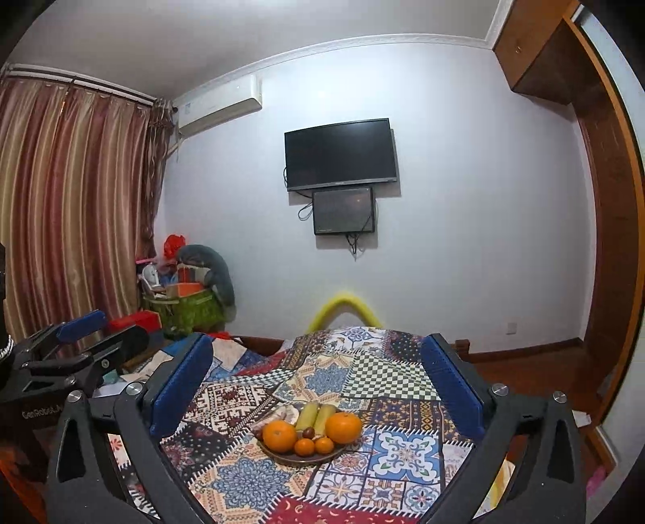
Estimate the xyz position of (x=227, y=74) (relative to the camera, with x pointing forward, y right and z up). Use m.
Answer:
(1.628, -0.777, 1.713)

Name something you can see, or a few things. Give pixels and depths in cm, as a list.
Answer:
- plate (298,460): 33.5 cm

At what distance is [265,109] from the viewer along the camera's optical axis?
164.1 centimetres

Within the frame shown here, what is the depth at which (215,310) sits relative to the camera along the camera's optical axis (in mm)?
1826

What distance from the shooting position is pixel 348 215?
151.8 cm

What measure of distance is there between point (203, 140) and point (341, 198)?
1.377 metres

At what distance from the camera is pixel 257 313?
1.888 m

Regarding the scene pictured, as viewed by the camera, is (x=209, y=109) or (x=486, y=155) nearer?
(x=486, y=155)

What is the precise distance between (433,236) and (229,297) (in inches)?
60.23

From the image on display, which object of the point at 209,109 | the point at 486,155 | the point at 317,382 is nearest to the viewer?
the point at 317,382

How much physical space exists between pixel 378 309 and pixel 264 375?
1087 millimetres

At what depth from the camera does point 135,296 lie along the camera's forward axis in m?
1.603

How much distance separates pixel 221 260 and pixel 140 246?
0.817 m

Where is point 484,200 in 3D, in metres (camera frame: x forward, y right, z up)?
(1.312, 1.101, 0.434)

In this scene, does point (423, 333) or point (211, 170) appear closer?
point (423, 333)

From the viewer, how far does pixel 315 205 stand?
1568 millimetres

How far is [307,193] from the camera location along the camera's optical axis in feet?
5.405

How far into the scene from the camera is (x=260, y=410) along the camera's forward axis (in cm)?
50.0
